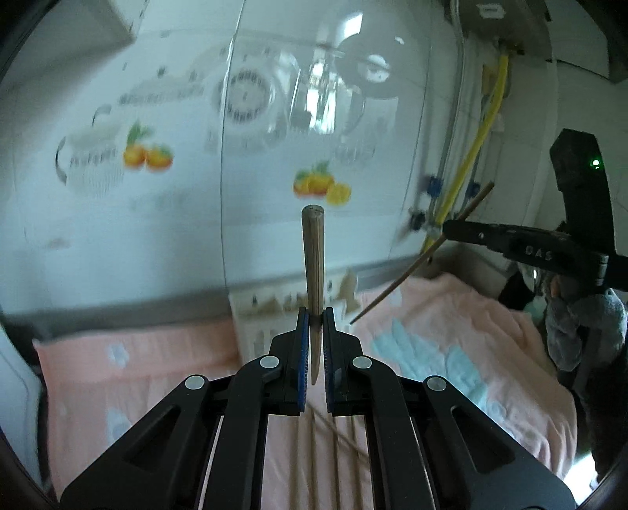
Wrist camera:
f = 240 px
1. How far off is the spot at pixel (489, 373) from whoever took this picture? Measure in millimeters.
~362 mm.
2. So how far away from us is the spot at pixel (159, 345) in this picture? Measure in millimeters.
~290 mm.
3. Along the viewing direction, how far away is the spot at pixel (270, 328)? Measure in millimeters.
~287 mm.
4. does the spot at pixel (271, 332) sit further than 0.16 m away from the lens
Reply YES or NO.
YES.
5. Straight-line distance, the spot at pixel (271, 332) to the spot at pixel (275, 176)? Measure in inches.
~8.0 in.
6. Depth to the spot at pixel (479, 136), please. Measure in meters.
~0.356 m.
